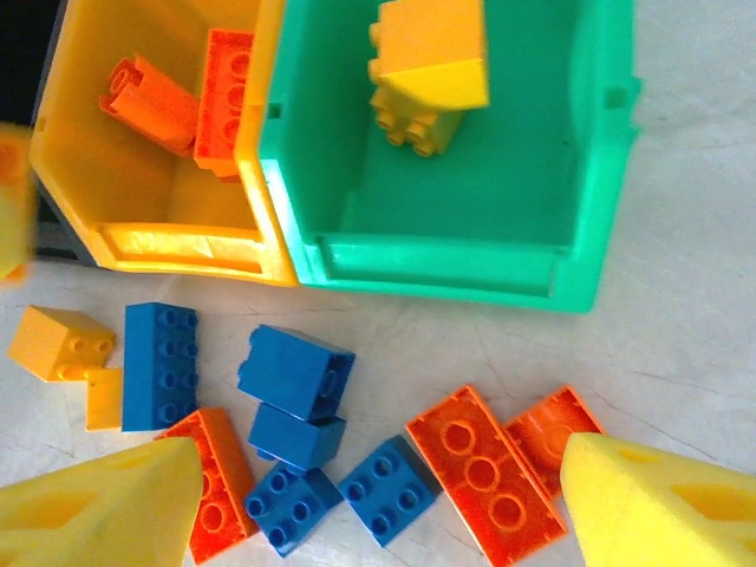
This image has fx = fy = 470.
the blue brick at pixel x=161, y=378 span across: 3.5 centimeters.
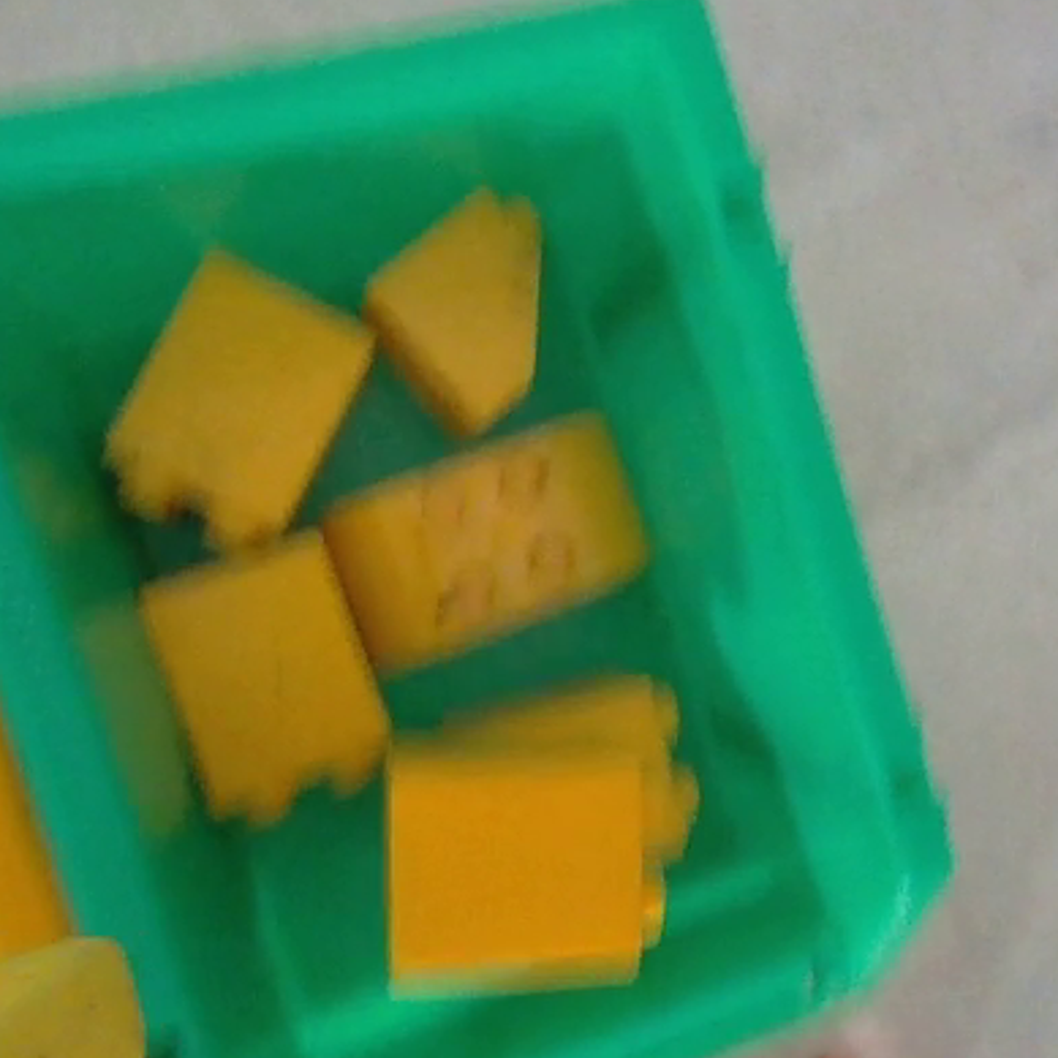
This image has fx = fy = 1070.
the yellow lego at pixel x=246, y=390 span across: 3.2 centimeters.
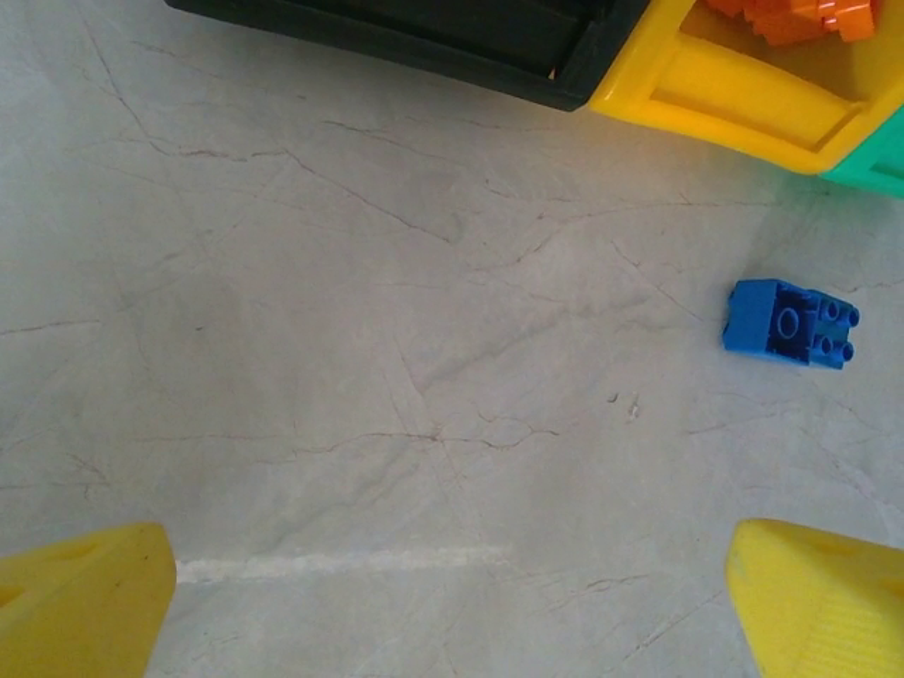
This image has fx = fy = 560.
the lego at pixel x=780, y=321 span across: 3.2 centimeters.
